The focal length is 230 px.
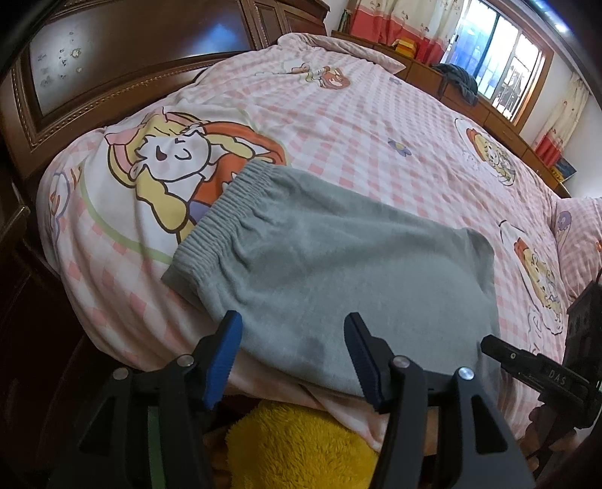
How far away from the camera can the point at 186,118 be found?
26.1cm

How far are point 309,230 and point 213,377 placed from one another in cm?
13.0

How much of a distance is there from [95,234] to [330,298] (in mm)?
209

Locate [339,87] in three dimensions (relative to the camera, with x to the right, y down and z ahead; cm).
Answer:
(13.5, -47.8, 50.6)

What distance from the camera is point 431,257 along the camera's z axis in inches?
7.73

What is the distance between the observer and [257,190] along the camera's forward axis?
6.86 inches

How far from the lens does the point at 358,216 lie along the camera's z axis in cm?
20.0

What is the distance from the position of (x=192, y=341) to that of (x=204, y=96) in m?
0.399

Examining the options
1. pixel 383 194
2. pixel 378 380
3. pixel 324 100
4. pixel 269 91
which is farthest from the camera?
pixel 324 100

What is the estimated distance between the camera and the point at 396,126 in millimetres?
454

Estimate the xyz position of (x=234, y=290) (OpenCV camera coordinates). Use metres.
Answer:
(-0.036, 0.021, 0.142)

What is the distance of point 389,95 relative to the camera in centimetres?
59.8

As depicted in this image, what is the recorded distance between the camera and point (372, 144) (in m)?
0.351

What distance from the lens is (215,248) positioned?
14.1 centimetres

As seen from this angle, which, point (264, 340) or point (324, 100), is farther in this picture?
point (324, 100)

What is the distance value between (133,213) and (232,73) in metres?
0.453

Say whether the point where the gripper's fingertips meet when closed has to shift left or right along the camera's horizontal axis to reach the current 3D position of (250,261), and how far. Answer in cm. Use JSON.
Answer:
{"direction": "left", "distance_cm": 2.7}

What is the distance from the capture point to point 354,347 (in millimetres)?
98

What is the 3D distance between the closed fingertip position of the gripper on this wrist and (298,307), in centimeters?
1.9

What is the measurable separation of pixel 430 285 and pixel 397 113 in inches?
23.83

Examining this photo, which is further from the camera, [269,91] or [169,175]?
[269,91]

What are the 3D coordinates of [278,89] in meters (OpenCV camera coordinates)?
(-0.028, -0.364, 0.401)

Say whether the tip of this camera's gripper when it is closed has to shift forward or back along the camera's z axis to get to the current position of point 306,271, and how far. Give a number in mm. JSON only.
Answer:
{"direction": "forward", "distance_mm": 31}

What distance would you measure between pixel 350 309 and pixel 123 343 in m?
0.219

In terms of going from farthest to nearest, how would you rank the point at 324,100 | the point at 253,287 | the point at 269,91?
1. the point at 324,100
2. the point at 269,91
3. the point at 253,287

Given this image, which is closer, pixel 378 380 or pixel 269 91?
pixel 378 380

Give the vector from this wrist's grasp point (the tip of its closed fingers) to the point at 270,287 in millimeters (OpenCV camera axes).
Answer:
(-14, -15, 21)
